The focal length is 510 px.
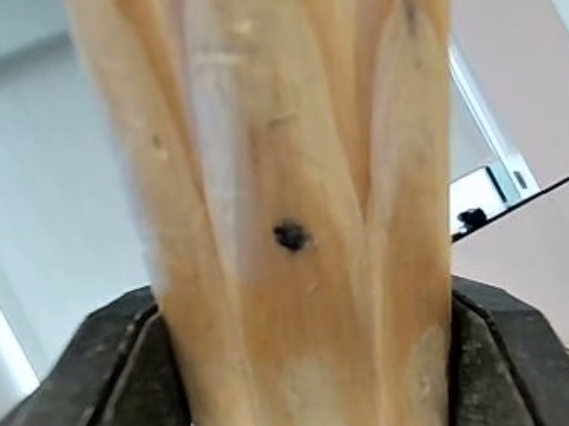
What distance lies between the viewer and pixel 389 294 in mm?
69

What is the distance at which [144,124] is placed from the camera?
2.62 inches

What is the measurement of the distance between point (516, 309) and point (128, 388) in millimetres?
55

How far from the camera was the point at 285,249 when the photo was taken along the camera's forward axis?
2.60 inches

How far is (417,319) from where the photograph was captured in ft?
0.233

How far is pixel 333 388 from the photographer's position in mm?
70

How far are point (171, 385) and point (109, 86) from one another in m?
0.043

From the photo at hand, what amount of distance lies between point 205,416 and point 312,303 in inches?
1.08

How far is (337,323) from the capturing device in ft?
0.224

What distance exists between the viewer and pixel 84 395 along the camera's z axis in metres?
0.060

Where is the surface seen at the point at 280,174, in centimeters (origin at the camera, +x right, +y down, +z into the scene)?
(0.0, -0.5, 6.4)

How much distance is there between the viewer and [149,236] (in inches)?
2.77

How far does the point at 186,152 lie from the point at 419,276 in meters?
0.035

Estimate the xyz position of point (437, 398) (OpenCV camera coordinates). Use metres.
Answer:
(0.024, 0.029, 0.075)

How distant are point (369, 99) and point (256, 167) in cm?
1.6

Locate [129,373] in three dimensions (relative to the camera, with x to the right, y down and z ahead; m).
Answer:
(-0.020, 0.020, 0.064)

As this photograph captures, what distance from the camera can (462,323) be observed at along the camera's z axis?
7.3 cm
